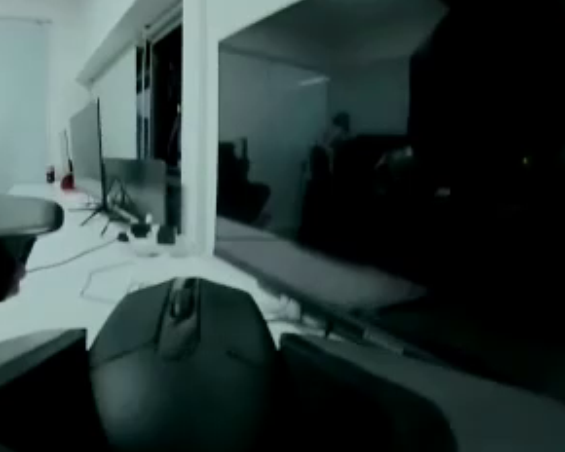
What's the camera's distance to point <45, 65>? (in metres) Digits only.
1.83

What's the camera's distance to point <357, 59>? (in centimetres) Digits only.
27

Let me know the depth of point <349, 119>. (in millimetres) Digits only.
293

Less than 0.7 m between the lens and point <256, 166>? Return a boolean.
true

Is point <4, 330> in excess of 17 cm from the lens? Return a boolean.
true

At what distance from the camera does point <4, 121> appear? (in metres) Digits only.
1.70

